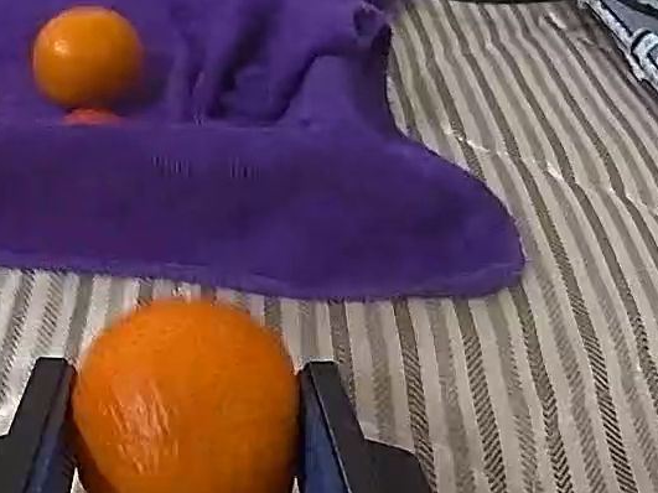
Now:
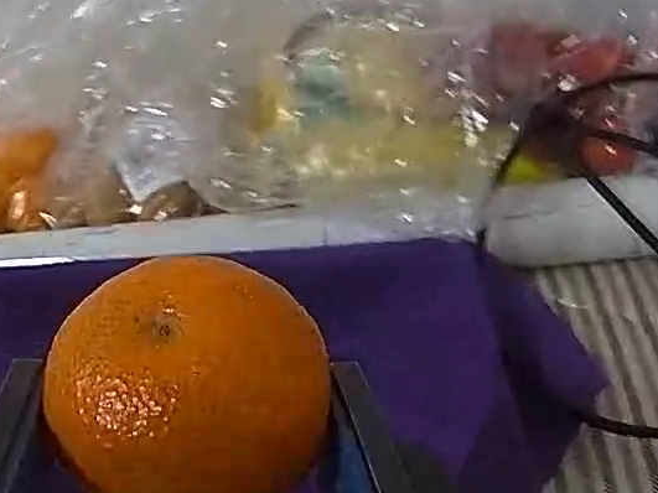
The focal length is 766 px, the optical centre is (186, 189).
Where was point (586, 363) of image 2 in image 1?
out of view
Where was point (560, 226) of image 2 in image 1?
out of view
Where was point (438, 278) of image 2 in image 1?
out of view
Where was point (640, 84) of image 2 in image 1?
out of view
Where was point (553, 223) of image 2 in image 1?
out of view
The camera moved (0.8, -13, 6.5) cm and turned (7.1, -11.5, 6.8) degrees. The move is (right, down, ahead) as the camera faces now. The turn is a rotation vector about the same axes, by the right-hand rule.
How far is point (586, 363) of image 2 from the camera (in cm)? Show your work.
Match in image 1: out of view, so can't triangulate
Depth by eye ≈ 22.4 cm
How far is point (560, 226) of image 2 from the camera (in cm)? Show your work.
Match in image 1: out of view, so can't triangulate
Depth by eye ≈ 27.1 cm
